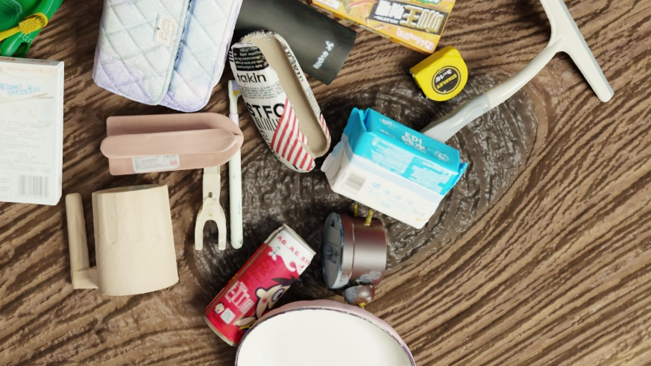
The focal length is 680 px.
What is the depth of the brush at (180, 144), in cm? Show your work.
Opposite edges: (100, 145), (243, 139)
Actual size across the view ≈ 15.2 cm
Size in pixels = √((243 - 100)² + (145 - 139)²) = 143 px
Distance = focal length × actual size / size in pixels = 680 × 15.2 / 143 = 72.3 cm
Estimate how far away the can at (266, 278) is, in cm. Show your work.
Opposite edges: (300, 236), (215, 334)
Actual size across the view ≈ 14.2 cm
Size in pixels = √((300 - 215)² + (334 - 236)²) = 130 px
Distance = focal length × actual size / size in pixels = 680 × 14.2 / 130 = 74.3 cm
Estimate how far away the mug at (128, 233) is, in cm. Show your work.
Opposite edges: (68, 240), (173, 240)
Actual size across the view ≈ 11.3 cm
Size in pixels = 173 - 68 = 105 px
Distance = focal length × actual size / size in pixels = 680 × 11.3 / 105 = 73.2 cm
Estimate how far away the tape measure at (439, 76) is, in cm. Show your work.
Opposite edges: (421, 89), (464, 61)
Actual size across the view ≈ 5.9 cm
Size in pixels = √((464 - 421)² + (89 - 61)²) = 51 px
Distance = focal length × actual size / size in pixels = 680 × 5.9 / 51 = 78.7 cm
